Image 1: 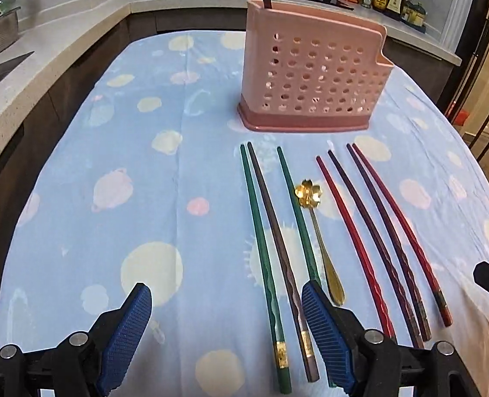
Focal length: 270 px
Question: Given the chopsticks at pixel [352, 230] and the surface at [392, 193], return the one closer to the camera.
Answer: the chopsticks at pixel [352, 230]

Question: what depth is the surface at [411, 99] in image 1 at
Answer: 17.7 in

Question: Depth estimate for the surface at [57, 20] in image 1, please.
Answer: 22.4 in

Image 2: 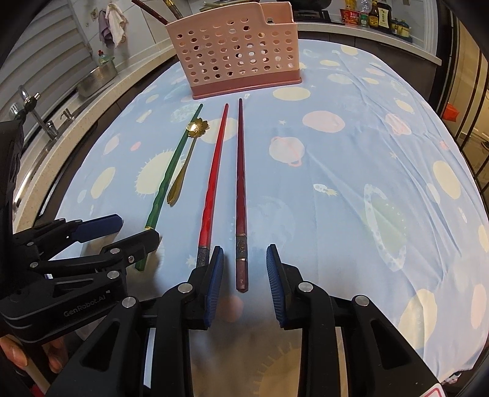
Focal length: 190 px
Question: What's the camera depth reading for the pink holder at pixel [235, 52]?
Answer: 8.1 in

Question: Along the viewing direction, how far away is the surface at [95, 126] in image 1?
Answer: 11.6 in

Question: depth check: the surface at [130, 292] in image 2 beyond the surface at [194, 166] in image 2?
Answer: no

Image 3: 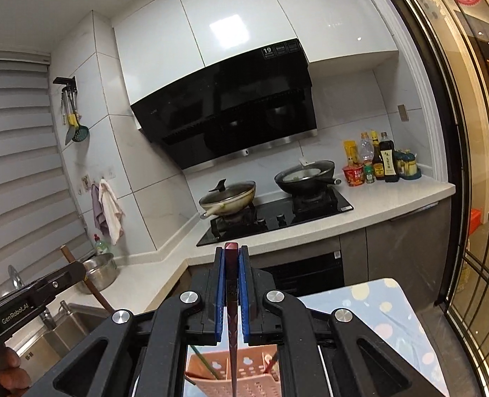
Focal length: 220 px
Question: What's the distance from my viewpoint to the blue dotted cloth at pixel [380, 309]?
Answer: 16.4 in

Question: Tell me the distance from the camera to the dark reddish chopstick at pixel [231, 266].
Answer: 4.4 in

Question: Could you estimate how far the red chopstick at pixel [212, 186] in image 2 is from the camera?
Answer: 6.5 in

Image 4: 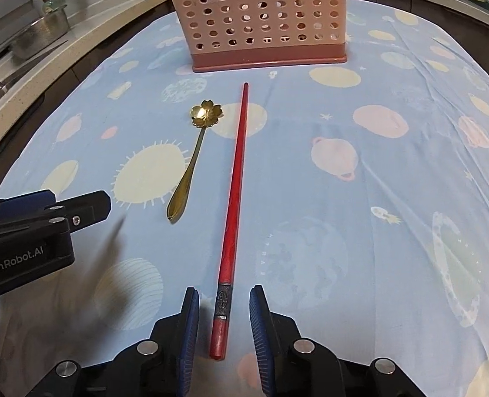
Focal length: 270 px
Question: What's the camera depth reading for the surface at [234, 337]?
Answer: 4.8 in

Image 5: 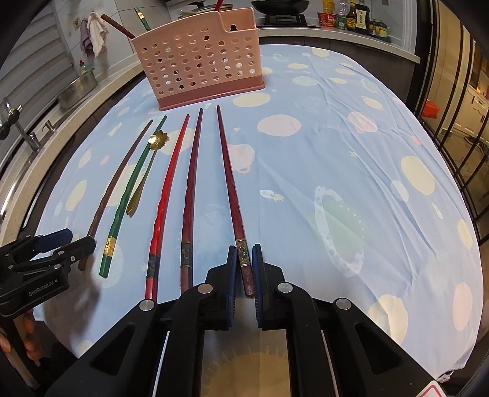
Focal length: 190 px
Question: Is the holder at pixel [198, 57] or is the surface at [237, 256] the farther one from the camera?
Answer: the holder at pixel [198, 57]

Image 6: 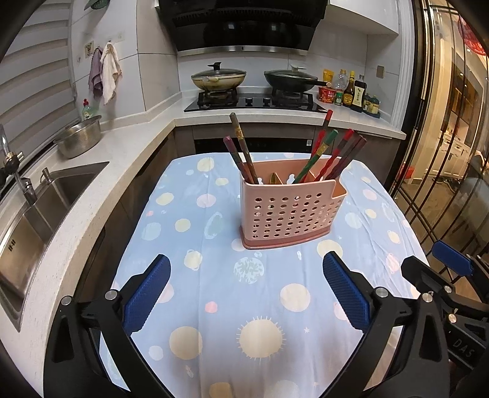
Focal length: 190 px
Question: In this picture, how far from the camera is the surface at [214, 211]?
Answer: 16.0 in

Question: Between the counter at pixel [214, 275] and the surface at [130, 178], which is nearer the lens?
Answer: the counter at pixel [214, 275]

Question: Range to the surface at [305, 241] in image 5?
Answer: 5.0 in

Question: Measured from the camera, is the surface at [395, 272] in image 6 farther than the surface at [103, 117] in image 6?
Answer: no

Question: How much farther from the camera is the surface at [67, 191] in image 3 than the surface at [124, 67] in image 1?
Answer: 22.4 in

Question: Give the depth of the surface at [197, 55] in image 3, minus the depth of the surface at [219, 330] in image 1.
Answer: 28.0 in

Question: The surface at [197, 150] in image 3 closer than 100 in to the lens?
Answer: yes

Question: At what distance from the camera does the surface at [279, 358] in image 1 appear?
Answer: 6.4 in

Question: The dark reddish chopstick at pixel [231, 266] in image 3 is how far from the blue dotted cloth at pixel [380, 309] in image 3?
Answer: 20.5 in

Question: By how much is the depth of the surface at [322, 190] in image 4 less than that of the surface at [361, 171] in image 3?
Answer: 37.9 in

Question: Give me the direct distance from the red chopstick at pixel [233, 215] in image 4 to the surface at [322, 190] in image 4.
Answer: 2.3 in

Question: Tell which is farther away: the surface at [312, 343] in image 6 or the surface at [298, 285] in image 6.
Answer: the surface at [298, 285] in image 6

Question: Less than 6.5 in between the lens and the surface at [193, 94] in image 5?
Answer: no

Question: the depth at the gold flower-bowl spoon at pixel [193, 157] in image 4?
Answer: 8.0 in

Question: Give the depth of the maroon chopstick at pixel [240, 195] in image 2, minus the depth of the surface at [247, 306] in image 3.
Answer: 3.1 in

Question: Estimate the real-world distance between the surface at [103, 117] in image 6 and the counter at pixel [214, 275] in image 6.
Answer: 39.2 in

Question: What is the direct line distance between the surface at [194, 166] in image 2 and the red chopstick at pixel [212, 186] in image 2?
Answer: 1.5 in

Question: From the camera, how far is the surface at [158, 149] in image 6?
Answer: 26.1 in

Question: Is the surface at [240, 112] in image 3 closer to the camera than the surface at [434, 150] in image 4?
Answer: no

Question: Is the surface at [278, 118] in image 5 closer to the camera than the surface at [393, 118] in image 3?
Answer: yes

